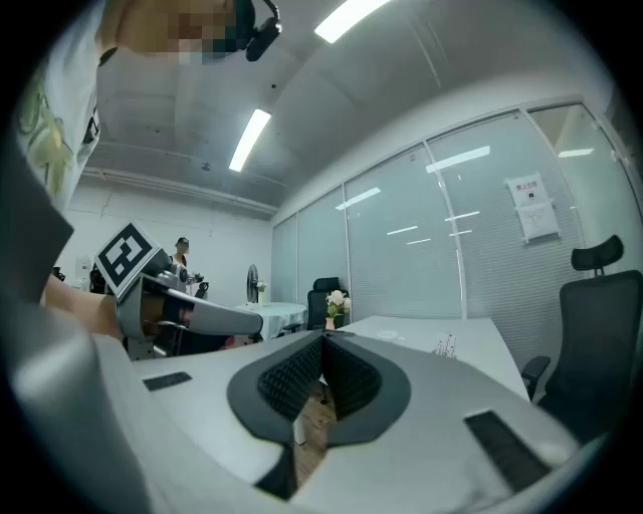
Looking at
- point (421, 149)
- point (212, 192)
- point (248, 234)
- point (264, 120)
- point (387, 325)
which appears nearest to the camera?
point (387, 325)

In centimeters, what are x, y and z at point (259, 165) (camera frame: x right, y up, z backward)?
(-138.8, 198.1, -292.6)

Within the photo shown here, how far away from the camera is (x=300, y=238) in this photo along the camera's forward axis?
2.631 metres

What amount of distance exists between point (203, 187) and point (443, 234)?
4.006 meters

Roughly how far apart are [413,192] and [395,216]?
0.289 meters

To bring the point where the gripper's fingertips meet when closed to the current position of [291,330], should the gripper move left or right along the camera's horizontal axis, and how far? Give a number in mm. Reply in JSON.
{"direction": "left", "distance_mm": 329}

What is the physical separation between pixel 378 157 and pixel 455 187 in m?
0.964

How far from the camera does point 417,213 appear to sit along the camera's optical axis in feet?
3.976

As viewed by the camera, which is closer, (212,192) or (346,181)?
(346,181)

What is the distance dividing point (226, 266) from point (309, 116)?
3.312m

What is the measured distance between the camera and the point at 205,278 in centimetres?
269.4

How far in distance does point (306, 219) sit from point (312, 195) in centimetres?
42.5

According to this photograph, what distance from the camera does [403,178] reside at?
1.328 metres

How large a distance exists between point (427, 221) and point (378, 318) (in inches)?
37.74

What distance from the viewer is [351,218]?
1.805 m

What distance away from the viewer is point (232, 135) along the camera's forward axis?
210.3 cm

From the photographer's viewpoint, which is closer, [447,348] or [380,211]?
[447,348]

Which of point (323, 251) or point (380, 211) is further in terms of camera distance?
point (323, 251)

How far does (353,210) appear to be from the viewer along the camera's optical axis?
1.797 m

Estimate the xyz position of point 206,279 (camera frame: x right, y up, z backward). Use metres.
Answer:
(-2.425, -0.519, -2.699)

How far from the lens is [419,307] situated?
3.665 feet

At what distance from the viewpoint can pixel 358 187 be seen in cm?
176.7

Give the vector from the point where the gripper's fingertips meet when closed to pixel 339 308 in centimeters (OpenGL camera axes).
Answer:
(10.2, -25.9, -74.0)

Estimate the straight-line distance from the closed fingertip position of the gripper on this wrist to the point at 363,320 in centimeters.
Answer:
128.9

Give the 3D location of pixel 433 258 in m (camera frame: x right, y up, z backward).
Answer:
(0.908, -0.031, -1.084)

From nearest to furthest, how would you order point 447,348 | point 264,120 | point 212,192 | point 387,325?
point 447,348
point 387,325
point 264,120
point 212,192

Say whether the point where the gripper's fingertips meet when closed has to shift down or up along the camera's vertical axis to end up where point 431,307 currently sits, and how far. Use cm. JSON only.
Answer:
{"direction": "down", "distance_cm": 37.7}
